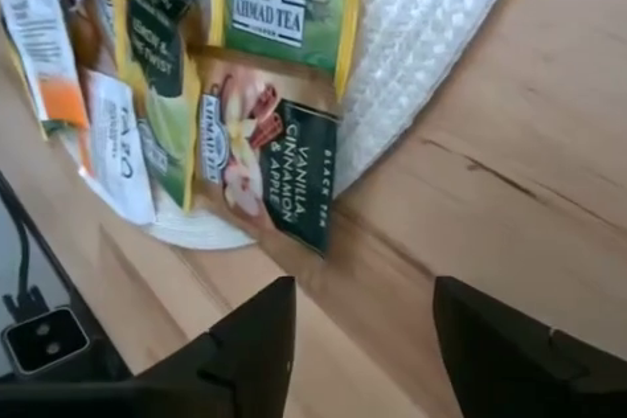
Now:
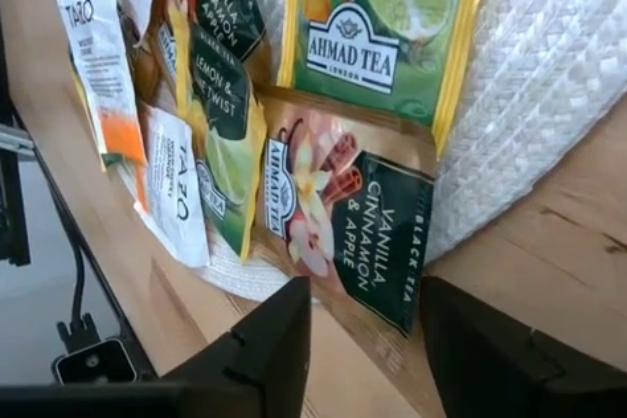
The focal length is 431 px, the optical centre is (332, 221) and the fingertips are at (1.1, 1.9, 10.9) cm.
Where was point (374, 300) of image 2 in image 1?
[297, 230]
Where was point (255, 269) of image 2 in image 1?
[198, 219]
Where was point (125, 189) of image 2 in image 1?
[68, 156]
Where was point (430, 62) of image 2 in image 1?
[330, 19]
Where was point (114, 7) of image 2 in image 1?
out of view
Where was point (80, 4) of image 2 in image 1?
out of view
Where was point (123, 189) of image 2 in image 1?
[66, 156]
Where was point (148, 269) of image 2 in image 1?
[97, 235]
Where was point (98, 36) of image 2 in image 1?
[33, 0]
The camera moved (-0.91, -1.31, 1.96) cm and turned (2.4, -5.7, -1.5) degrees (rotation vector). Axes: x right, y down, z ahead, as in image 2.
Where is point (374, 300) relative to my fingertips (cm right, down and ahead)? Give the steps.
Match in image 1: (297, 230)
Lens distortion: small
With the camera's turn undone = (297, 230) rotated by (-2.4, 5.7, 1.5) degrees = (339, 248)
Shift in y = 248 − 300 = -52 px
Pixels from centre = 248 − 221 = 27 px
Depth = (focal length × move down − pixels from centre × move ahead) ÷ shift = (431 × (-1.31) − 27 × 1.96) ÷ (-52) = (-564.61 − 52.92) ÷ (-52) = -617.53 ÷ (-52) = 11.9 cm
Right of the camera = (x − centre x) × depth ÷ focal length = (374 − 332) × 11.9 ÷ 431 = 1.2 cm
Down from the camera = (y − centre y) × depth ÷ focal length = (300 − 221) × 11.9 ÷ 431 = 2.2 cm
From the fingertips = (right, down, depth) − fingertips = (1.2, 2.2, 11.9) − (1.1, 1.9, 10.9) = (0.1, 0.3, 1.0) cm
Between the fingers? maybe
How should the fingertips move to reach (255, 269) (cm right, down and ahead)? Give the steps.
Match in image 1: (198, 219)
Lens distortion: small
With the camera's turn undone = (198, 219) rotated by (-2.4, 5.7, 1.5) degrees = (244, 234)
Shift in y = 234 − 269 = -35 px
Pixels from centre = 234 − 221 = 13 px
Depth = (focal length × move down − pixels from centre × move ahead) ÷ shift = (431 × (-1.31) − 13 × 1.96) ÷ (-35) = (-564.61 − 25.48) ÷ (-35) = -590.09 ÷ (-35) = 16.9 cm
Right of the camera = (x − centre x) × depth ÷ focal length = (255 − 332) × 16.9 ÷ 431 = -3.0 cm
Down from the camera = (y − centre y) × depth ÷ focal length = (269 − 221) × 16.9 ÷ 431 = 1.9 cm
From the fingertips = (right, down, depth) − fingertips = (-3.0, 1.9, 16.9) − (1.1, 1.9, 10.9) = (-4.1, 0.0, 6.0) cm
Between the fingers? no
